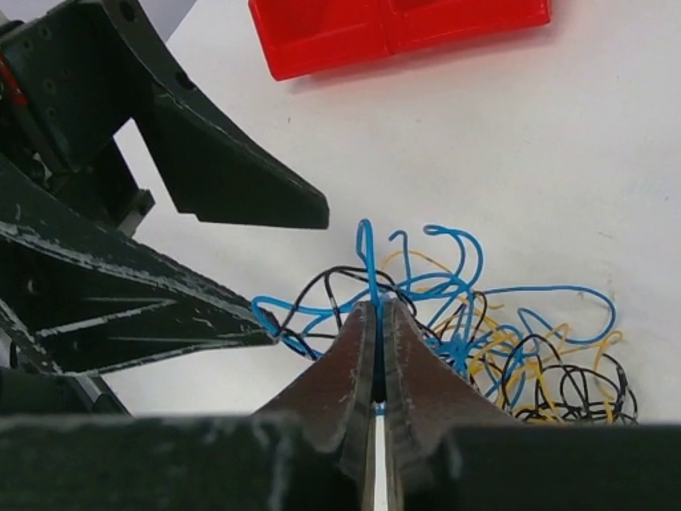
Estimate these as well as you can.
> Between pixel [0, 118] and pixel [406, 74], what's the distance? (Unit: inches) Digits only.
12.4
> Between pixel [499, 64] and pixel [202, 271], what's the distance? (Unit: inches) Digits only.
11.3
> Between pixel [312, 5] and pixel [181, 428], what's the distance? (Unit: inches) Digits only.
21.6
